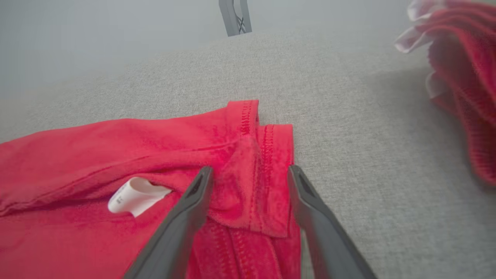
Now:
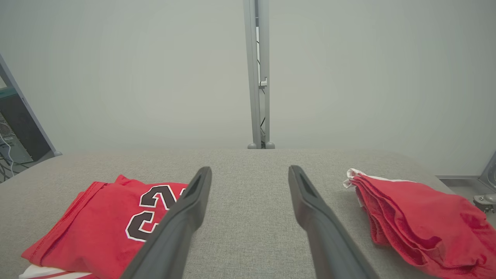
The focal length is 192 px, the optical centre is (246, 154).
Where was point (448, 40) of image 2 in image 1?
out of view
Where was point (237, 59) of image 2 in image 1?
out of view
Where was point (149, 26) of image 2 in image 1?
out of view
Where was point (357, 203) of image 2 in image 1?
[422, 92]
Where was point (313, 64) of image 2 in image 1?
out of view
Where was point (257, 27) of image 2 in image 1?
out of view
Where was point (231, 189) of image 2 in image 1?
[159, 106]
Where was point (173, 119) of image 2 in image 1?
[105, 25]
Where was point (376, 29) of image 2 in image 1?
out of view
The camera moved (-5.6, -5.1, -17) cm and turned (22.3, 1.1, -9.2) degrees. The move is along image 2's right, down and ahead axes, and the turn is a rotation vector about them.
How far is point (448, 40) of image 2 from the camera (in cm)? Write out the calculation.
Same point in image 1: out of view, so can't triangulate
Depth by eye: about 55.7 cm
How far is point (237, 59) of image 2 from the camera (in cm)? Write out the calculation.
Same point in image 1: out of view, so can't triangulate
Depth by eye: about 67.2 cm
